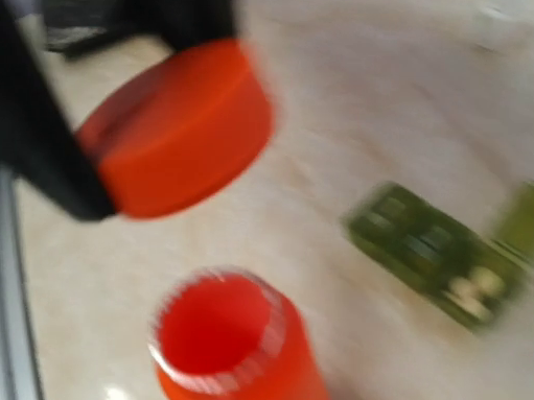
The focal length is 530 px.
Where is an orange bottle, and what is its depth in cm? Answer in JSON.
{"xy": [236, 369], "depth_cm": 14.8}
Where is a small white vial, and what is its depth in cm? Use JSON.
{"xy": [502, 10], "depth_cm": 35.7}
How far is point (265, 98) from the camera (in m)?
0.126
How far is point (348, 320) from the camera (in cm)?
26.3
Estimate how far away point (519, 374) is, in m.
0.226
